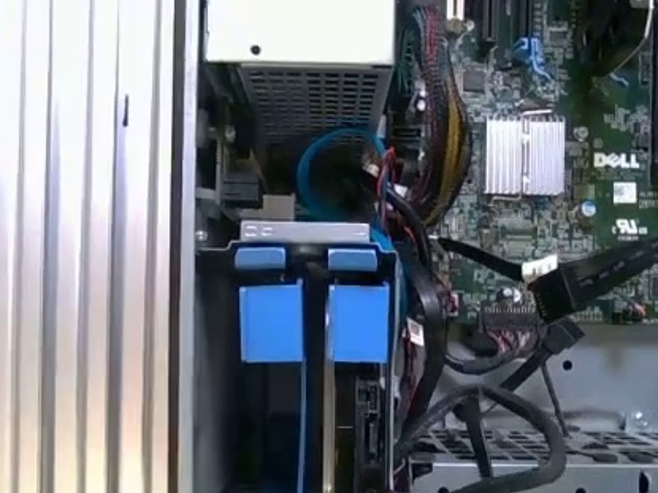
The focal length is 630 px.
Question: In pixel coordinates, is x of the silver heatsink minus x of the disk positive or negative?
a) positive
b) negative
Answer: a

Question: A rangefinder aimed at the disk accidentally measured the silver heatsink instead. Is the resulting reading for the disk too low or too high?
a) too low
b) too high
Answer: b

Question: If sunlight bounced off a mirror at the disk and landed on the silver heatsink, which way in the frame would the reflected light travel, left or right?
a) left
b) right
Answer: b

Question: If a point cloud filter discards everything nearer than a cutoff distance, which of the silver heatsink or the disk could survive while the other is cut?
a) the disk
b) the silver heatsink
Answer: b

